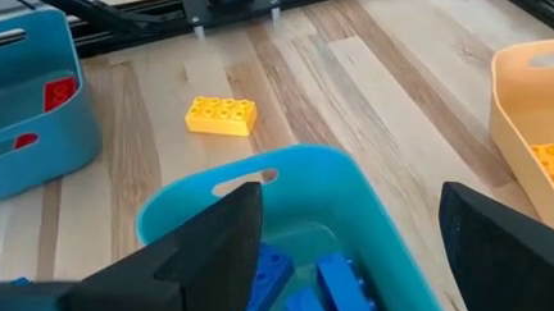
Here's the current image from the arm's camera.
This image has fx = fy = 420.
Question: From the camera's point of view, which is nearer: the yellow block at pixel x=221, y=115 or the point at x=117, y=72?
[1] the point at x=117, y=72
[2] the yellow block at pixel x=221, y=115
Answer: 2

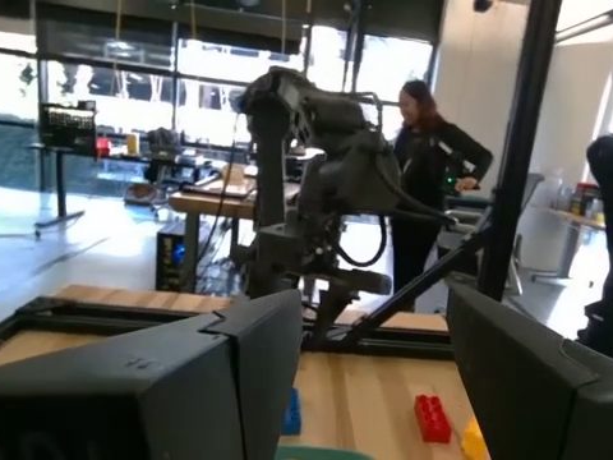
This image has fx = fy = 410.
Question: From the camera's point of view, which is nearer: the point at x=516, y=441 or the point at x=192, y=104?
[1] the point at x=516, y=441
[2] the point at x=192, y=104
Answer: 1

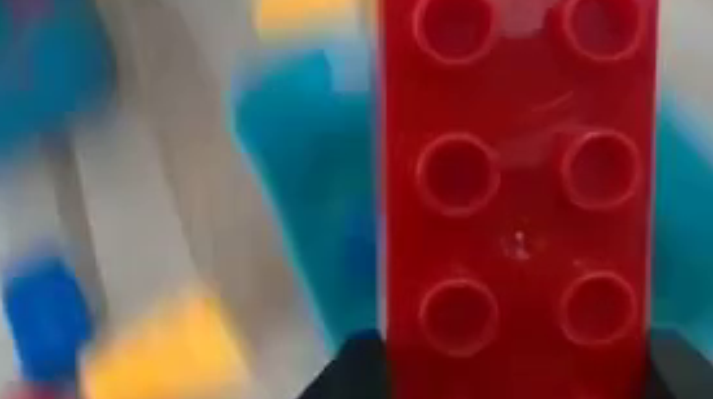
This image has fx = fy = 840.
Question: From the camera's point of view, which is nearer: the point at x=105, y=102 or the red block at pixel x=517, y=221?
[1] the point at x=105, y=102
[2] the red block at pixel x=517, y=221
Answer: 2

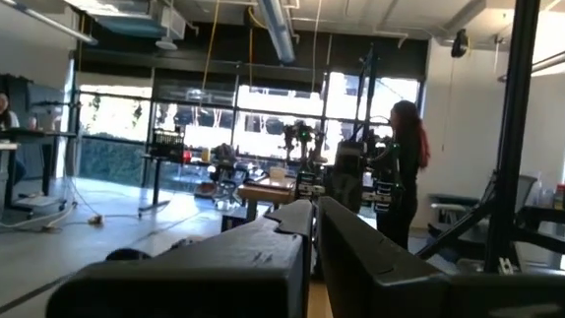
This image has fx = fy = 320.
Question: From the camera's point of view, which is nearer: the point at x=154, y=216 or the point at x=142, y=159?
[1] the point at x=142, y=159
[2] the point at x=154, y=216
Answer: 2

